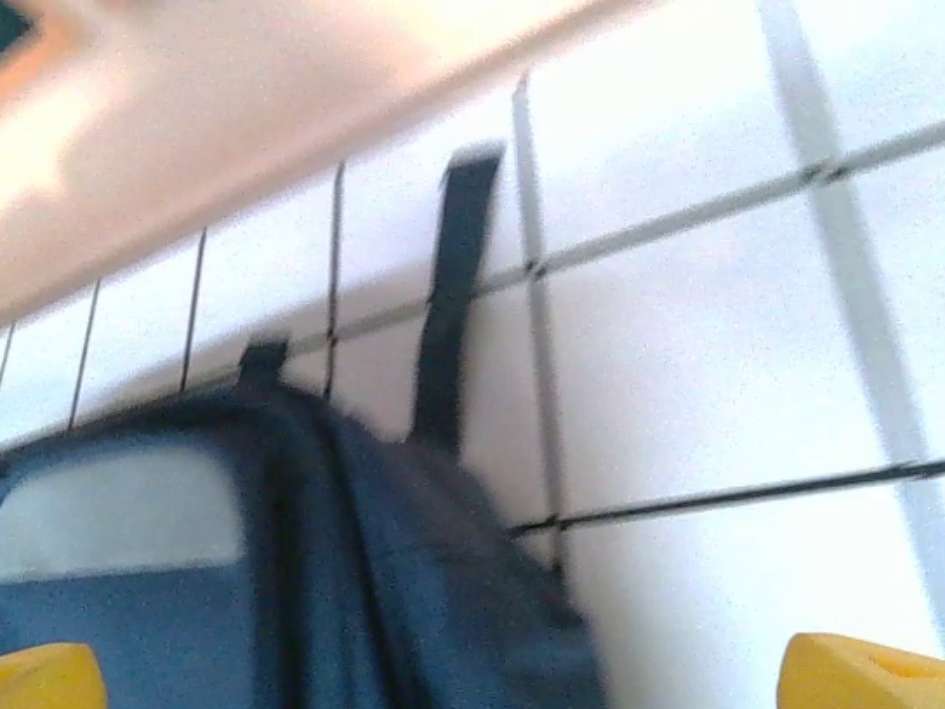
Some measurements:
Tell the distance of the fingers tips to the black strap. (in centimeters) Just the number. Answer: 20.9
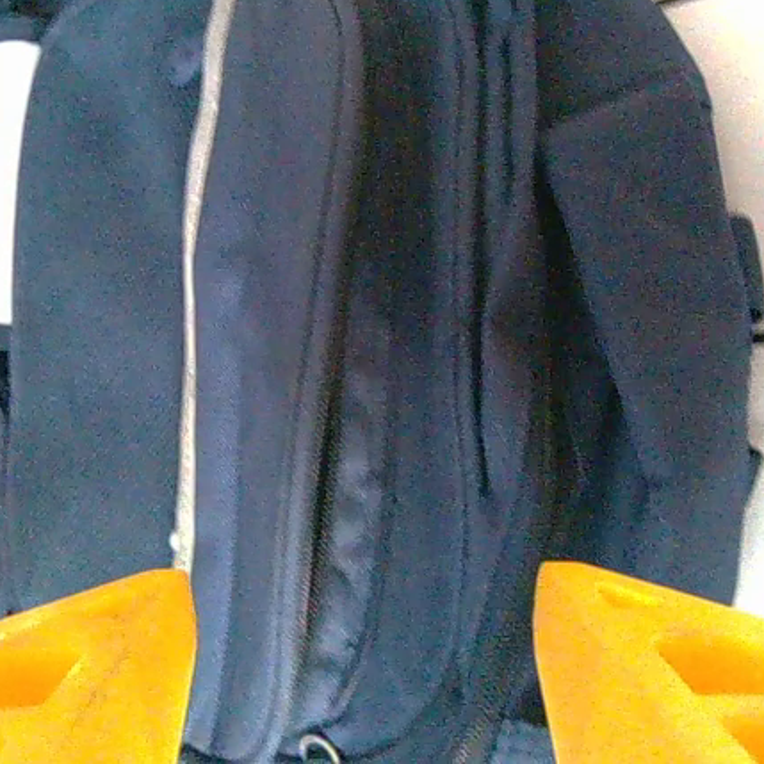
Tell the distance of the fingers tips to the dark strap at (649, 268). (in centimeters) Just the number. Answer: 11.0
